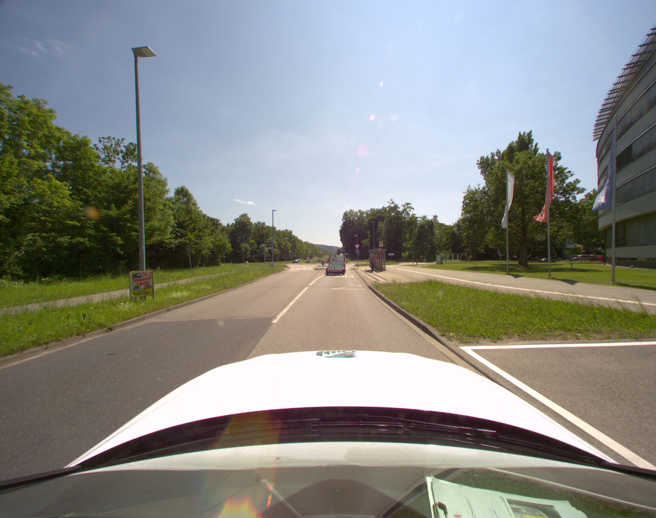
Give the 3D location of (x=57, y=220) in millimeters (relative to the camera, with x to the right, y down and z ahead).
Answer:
(-18748, -2519, 16732)

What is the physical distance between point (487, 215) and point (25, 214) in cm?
3704

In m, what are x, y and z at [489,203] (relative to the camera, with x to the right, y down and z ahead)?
(15.73, -5.30, 24.59)

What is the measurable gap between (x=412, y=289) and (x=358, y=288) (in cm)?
318

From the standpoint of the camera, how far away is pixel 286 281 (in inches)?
727

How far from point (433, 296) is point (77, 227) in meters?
23.0

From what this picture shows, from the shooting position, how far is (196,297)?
32.1 feet

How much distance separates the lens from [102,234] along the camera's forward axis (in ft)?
59.1

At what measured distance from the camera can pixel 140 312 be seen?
6.89 meters

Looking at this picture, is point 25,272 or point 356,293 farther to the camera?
point 25,272

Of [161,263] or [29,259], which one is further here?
[161,263]

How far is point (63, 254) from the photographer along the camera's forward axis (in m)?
16.2

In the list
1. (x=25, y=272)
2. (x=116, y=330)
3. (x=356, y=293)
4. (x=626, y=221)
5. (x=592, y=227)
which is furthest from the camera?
(x=592, y=227)

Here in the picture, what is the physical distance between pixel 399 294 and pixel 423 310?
7.47 ft

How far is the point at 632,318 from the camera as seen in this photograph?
5.08 metres

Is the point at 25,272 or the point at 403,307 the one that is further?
the point at 25,272

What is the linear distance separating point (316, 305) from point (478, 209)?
81.5 feet

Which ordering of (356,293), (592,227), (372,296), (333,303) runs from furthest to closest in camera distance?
(592,227) → (356,293) → (372,296) → (333,303)

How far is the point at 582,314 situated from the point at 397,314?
157 inches

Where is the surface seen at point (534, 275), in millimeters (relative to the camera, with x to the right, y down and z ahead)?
(12559, 1111, 15304)

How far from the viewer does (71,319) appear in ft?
19.0

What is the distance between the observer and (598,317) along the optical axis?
17.0 feet

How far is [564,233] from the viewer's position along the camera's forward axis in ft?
118
